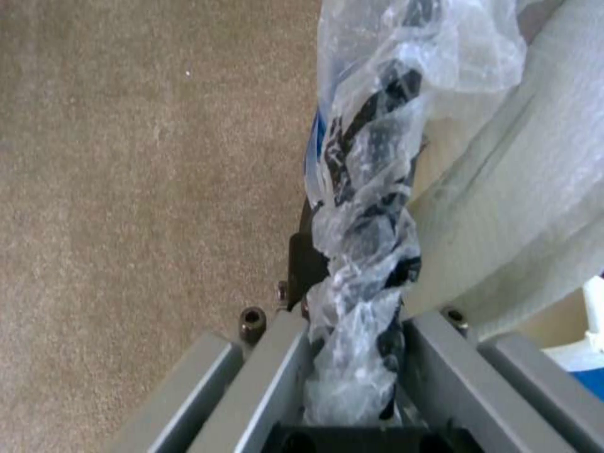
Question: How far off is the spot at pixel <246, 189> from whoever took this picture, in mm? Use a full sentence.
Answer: Relative to the camera, the spot at pixel <246, 189> sits at a depth of 347 millimetres.

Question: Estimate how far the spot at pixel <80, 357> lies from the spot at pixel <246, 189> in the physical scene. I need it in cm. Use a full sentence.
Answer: The direct distance between the spot at pixel <246, 189> and the spot at pixel <80, 357> works out to 21.3 centimetres.

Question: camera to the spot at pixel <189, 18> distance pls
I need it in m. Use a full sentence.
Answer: Relative to the camera, the spot at pixel <189, 18> sits at a depth of 0.377 metres.

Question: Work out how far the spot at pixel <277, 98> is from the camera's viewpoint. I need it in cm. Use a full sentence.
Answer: From where the picture was taken, the spot at pixel <277, 98> is about 36.8 centimetres away.

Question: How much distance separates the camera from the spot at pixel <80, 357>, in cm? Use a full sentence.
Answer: Looking through the camera, the spot at pixel <80, 357> is about 30.9 centimetres away.

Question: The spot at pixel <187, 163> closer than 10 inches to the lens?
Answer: Nope

